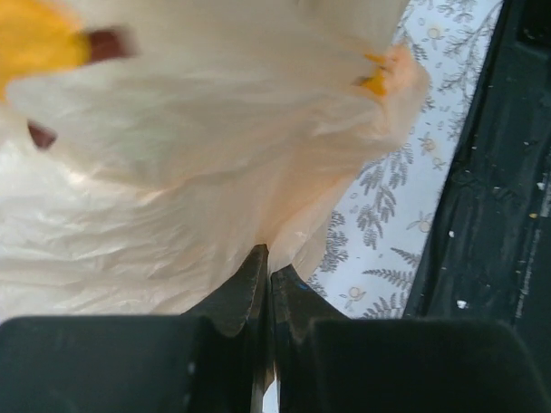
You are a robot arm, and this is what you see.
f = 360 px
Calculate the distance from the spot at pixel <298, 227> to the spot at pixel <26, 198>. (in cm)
16.4cm
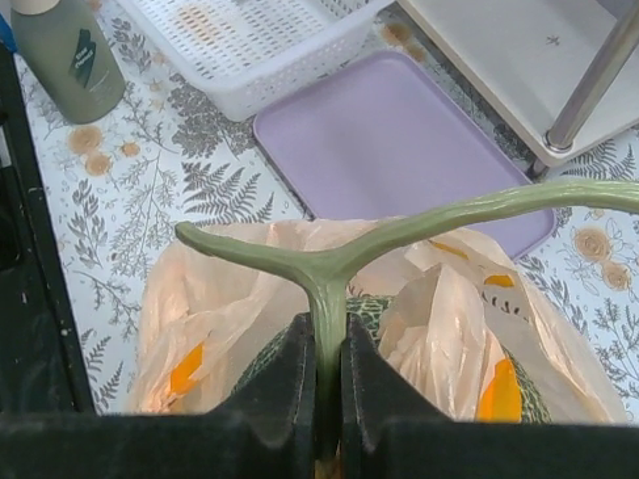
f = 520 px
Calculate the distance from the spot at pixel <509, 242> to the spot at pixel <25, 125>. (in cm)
56.5cm
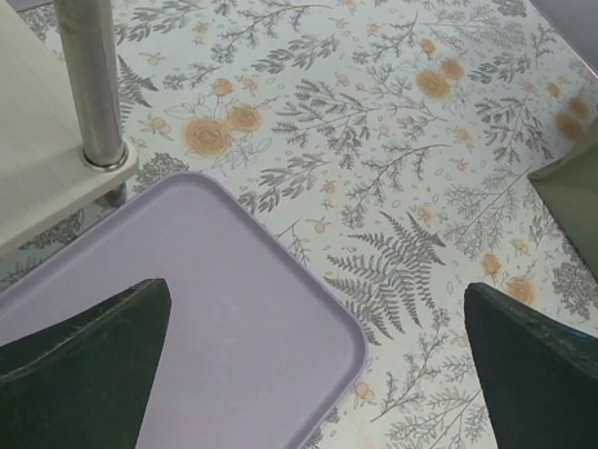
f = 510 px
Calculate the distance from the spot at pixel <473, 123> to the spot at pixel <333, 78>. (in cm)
16.4cm
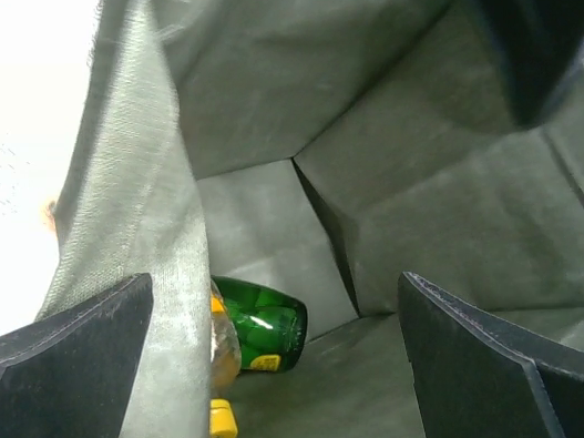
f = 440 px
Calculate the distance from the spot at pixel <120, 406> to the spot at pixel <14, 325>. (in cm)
26.5cm
